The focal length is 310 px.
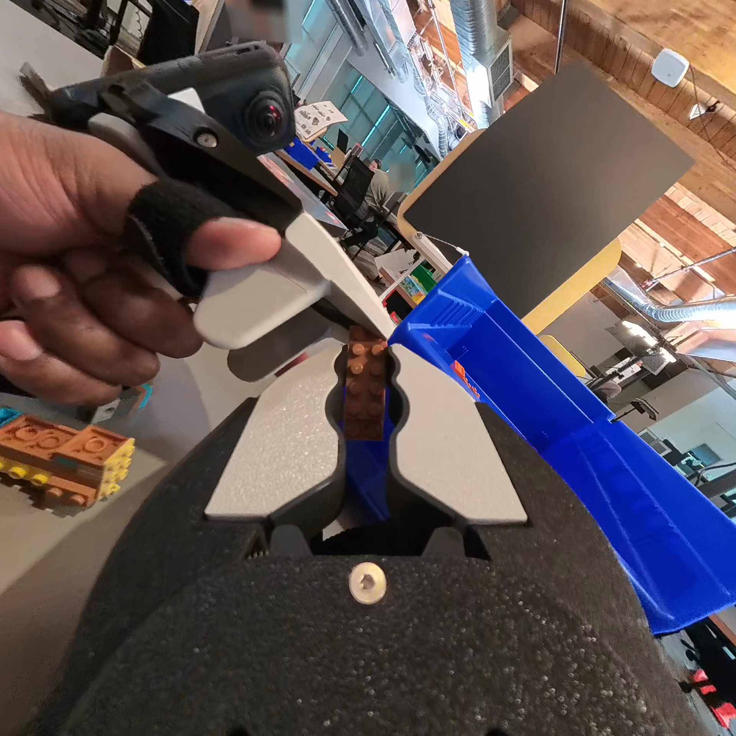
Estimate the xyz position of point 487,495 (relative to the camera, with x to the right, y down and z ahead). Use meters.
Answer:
(0.026, 0.028, 0.068)

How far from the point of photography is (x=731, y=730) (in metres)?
1.95

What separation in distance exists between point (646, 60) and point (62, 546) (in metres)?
5.01

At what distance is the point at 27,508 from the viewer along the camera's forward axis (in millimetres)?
122

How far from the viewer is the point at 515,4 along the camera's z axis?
3.71 metres

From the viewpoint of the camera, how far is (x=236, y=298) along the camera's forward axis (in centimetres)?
10.9

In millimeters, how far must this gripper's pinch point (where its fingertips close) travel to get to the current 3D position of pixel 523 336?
344

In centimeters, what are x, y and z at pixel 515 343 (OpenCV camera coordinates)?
(19.9, -3.3, 41.8)

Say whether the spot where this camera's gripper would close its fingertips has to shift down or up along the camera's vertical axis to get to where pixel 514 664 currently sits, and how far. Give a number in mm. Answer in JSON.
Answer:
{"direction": "down", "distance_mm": 49}

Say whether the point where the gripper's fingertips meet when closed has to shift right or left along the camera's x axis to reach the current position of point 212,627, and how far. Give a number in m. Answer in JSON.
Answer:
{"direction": "left", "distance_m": 0.022}

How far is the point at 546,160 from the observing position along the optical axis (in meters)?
0.53

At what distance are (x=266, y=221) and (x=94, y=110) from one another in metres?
0.09

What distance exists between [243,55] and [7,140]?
12.0 centimetres

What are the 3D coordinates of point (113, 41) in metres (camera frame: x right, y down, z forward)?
(-1.886, -2.417, 2.289)

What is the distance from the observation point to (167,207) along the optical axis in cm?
9.5

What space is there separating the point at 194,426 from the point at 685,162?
835 mm

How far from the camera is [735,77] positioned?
219.6 centimetres

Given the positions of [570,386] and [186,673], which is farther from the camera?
[570,386]

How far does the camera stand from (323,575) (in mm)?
51

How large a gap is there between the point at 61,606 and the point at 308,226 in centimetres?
16.4

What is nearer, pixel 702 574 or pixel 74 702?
pixel 74 702

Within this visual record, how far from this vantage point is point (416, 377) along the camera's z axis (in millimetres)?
106

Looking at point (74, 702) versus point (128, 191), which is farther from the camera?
point (128, 191)

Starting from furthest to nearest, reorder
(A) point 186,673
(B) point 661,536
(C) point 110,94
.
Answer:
(B) point 661,536 → (C) point 110,94 → (A) point 186,673

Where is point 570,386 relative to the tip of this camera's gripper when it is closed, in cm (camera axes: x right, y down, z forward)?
(26.3, 3.3, 25.6)

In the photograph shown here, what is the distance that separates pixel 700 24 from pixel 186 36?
3.50 meters

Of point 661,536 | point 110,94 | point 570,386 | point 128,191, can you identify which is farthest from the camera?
point 570,386
